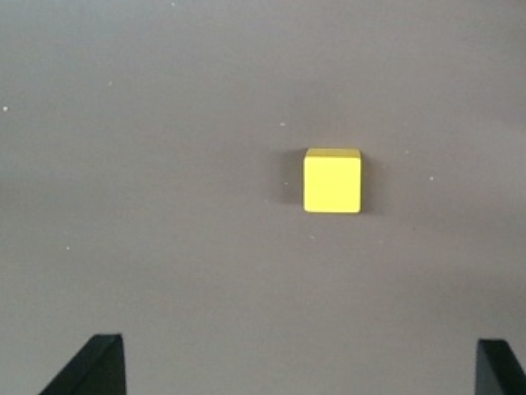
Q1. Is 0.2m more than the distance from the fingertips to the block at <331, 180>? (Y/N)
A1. N

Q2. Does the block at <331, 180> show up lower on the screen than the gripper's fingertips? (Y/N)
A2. N

